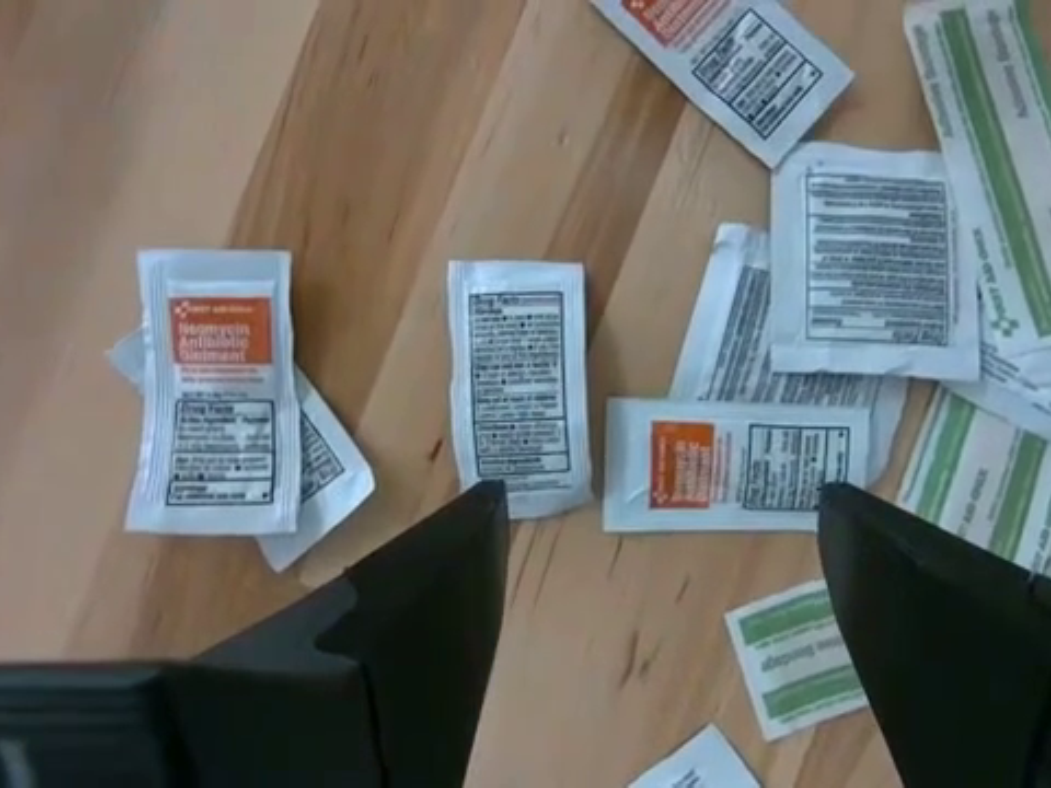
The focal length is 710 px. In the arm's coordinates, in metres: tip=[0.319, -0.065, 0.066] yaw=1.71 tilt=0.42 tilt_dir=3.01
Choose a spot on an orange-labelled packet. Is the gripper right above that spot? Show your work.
Orange-labelled packet: pixel (736, 465)
Spot straight below the gripper: (622, 496)
Offset right in the picture ≈ 0.028 m
Offset up in the picture ≈ 0.007 m
Picture right, in the arm's axes = (cos(yaw), sin(yaw)) = (cos(1.71), sin(1.71)) = (-0.139, 0.990)
Picture up, in the arm's axes = (-sin(yaw), cos(yaw)) = (-0.990, -0.139)
Move = offset right × picture right + offset up × picture up = 0.028 × (-0.139, 0.990) + 0.007 × (-0.990, -0.139) = (-0.011, 0.027) m
Goal = tip + move = (0.319, -0.065) + (-0.011, 0.027) = (0.308, -0.038) m
Length of the move = √((-0.011)² + 0.027²) = 0.029 m
Lined up (within 0.02 m)? 0.029 ≥ 0.02, so no
